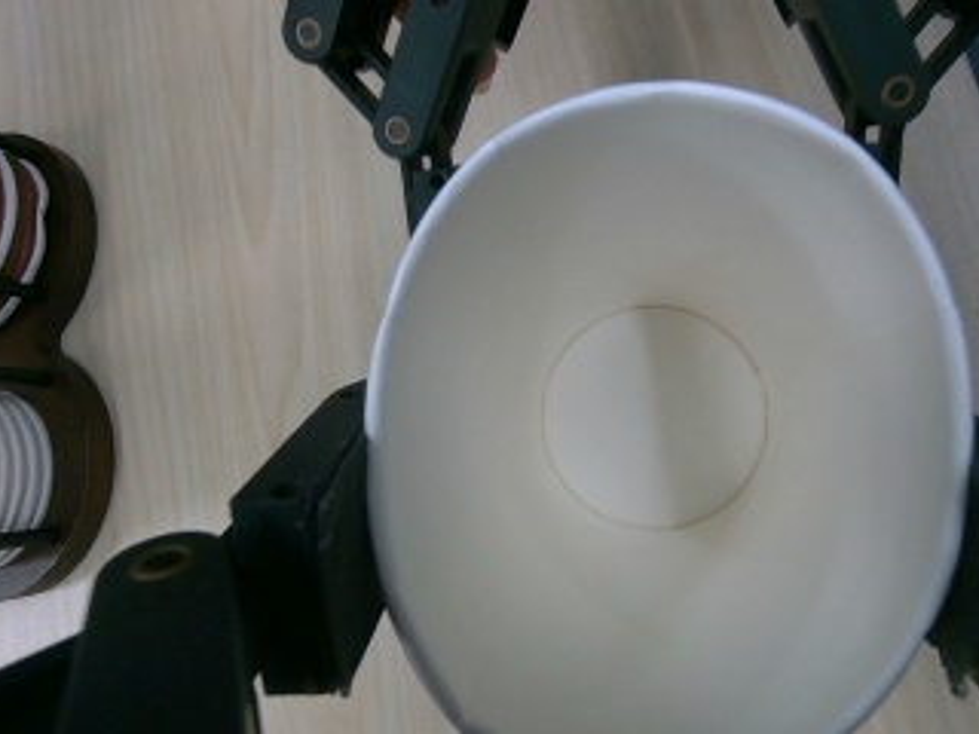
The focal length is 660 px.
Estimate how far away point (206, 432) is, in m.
0.259
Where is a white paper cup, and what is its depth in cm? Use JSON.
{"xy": [662, 414], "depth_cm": 14.7}
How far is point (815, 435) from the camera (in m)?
0.106
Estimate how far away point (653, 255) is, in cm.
11.3
